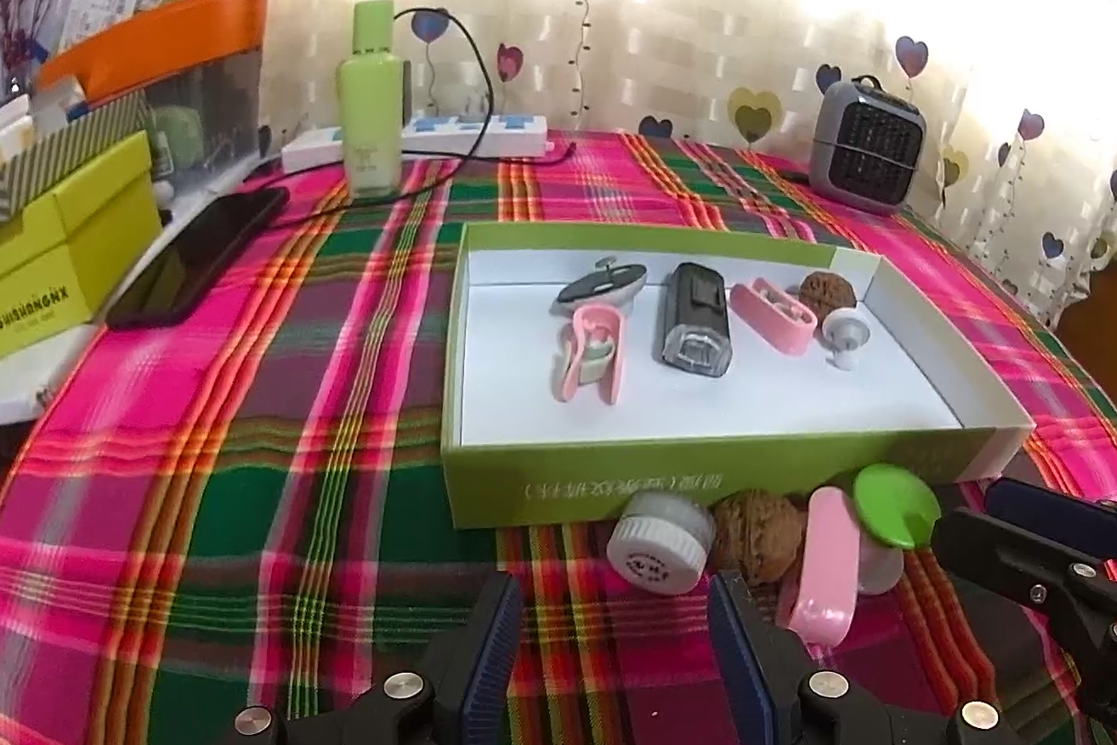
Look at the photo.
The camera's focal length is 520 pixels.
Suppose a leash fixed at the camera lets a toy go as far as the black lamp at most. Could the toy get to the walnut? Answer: yes
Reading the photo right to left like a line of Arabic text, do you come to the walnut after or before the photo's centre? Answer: before
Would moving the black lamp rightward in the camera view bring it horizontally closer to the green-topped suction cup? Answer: yes
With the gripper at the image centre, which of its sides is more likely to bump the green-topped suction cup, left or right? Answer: right
